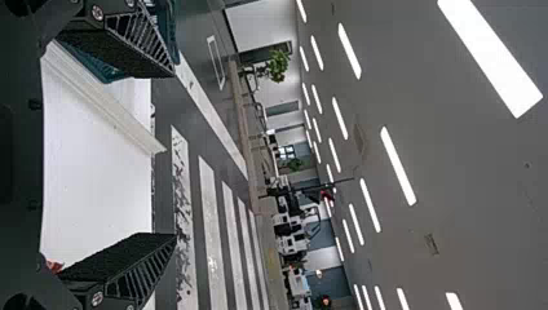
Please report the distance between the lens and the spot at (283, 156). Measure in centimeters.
1379.4
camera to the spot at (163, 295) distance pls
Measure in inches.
78.7
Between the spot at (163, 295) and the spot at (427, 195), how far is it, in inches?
126.5
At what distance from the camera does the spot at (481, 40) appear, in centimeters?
207.0
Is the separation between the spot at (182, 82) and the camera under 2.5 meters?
no
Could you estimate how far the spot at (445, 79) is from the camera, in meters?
2.663
